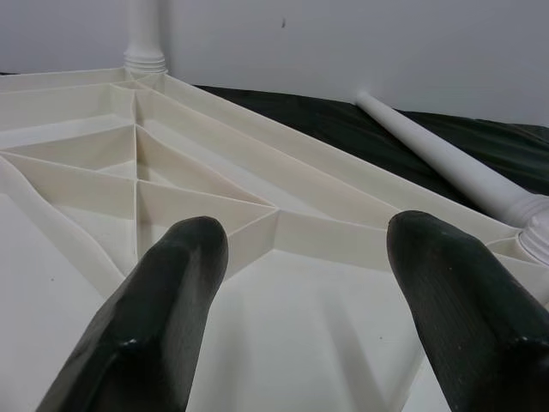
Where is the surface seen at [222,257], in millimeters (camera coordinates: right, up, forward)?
(-15, -14, 97)

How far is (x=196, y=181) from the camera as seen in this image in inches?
11.09

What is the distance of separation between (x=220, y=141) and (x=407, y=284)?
289 millimetres

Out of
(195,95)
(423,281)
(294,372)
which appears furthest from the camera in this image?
(195,95)

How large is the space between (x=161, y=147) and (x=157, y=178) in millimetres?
26

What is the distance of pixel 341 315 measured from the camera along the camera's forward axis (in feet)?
0.66

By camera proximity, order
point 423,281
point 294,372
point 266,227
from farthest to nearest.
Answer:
point 266,227
point 294,372
point 423,281

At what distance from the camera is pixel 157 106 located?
1.286ft

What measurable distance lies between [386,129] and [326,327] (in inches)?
14.62

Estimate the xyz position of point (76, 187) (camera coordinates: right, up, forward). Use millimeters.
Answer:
(-136, 12, 234)

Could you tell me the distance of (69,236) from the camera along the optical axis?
194mm

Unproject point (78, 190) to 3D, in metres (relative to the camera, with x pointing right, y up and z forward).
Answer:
(-0.135, 0.011, 0.234)

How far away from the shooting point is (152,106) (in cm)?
39.4

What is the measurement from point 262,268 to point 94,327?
0.547 feet

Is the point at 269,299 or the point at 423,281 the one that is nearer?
the point at 423,281

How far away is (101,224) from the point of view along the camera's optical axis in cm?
22.5

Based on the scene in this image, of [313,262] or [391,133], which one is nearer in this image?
[313,262]

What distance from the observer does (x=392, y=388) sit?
0.534ft

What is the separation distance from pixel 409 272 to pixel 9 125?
1.240ft

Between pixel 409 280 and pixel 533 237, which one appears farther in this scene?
pixel 533 237

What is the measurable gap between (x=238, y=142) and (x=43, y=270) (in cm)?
20.3

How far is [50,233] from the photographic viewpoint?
0.20 meters

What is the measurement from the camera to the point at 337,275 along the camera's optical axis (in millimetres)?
228
